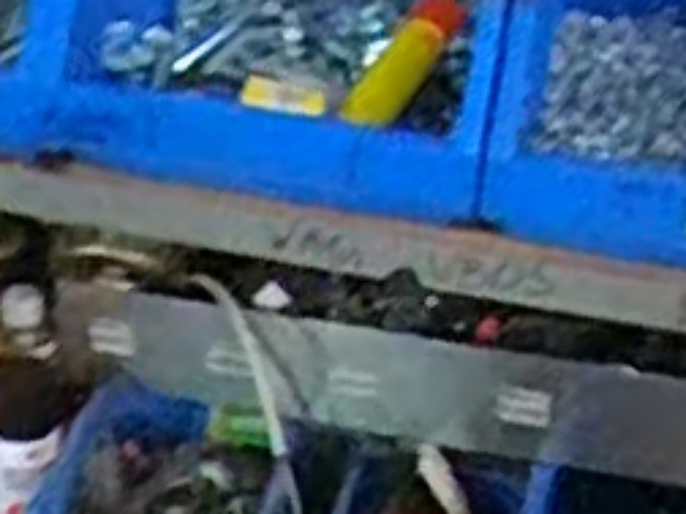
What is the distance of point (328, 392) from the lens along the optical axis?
1.412 meters

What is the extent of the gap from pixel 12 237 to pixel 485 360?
1.472 feet

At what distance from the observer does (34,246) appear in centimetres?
145.8

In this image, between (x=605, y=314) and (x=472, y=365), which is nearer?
(x=605, y=314)

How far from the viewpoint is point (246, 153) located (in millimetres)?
1083

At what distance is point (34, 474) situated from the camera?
136.4cm

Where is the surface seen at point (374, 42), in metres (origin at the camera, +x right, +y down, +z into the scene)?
(0.024, -0.163, 1.228)

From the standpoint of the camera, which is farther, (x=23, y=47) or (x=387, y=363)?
(x=387, y=363)

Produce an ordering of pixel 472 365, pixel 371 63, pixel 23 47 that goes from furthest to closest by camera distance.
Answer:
pixel 472 365 → pixel 371 63 → pixel 23 47

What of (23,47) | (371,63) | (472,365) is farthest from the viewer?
(472,365)

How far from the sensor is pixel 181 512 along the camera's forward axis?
1449mm

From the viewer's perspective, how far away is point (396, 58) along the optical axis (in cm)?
118.5

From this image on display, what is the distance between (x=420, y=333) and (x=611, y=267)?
0.295m

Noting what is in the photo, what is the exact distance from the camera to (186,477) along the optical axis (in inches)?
56.97

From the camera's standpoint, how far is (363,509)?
1.396 m

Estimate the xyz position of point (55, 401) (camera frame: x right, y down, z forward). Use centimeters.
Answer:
(-26.1, 13.2, 145.3)

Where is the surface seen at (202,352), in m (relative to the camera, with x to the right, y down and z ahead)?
(-0.125, 0.085, 1.435)

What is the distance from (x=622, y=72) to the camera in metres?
1.272

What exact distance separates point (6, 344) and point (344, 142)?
50.1 centimetres

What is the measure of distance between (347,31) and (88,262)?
350mm

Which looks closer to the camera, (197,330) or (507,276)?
(507,276)

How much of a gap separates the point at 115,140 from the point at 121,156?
2.0cm

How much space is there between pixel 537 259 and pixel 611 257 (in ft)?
0.170
